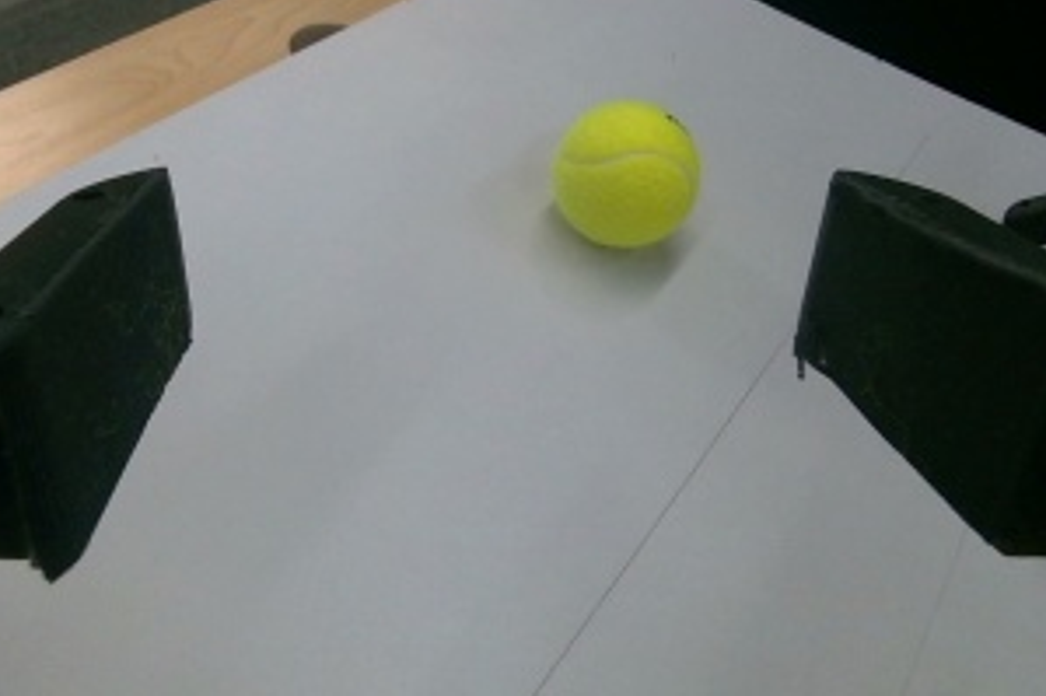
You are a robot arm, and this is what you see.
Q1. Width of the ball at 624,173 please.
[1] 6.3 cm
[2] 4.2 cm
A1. [1] 6.3 cm

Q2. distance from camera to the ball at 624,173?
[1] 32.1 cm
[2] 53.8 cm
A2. [1] 32.1 cm

